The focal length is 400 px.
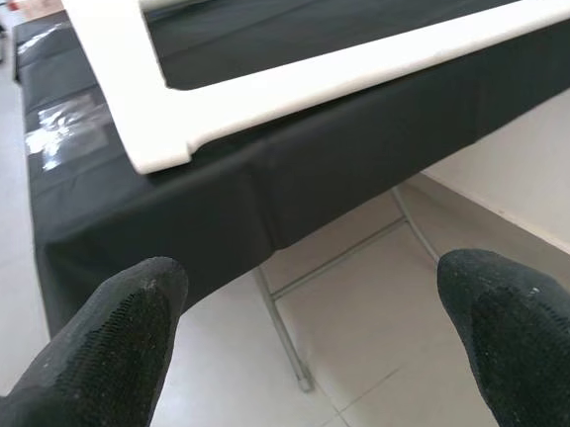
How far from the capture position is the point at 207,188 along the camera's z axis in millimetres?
299

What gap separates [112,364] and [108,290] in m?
0.02

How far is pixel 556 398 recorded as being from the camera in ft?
0.20

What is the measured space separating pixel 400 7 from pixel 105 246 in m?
0.45

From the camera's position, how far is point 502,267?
8.2 cm

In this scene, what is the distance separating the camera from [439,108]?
0.39 m

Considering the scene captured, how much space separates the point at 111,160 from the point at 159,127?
0.239 feet

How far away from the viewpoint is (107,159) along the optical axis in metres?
0.34

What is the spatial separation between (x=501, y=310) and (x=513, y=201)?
3.553 ft

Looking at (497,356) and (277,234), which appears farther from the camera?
(277,234)

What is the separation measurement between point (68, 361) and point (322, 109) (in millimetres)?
301

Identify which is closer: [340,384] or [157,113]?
[157,113]

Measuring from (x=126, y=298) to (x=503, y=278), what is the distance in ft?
0.23

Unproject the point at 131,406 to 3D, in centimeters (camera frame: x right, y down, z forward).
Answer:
(-2.6, 3.3, 6.9)

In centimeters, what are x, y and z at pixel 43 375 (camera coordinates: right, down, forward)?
(-3.6, 2.4, 6.0)

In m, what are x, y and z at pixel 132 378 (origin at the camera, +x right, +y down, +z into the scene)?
(-0.026, 0.028, 0.070)

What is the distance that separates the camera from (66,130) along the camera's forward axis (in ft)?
1.31

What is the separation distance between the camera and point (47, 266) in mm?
266

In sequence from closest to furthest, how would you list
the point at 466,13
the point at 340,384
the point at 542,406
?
the point at 542,406 < the point at 466,13 < the point at 340,384

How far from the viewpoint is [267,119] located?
1.027ft

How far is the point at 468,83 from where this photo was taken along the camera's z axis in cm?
39.5

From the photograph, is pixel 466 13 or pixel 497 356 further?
pixel 466 13

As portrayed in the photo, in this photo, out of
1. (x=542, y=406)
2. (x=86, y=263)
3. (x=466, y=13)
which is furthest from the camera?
(x=466, y=13)
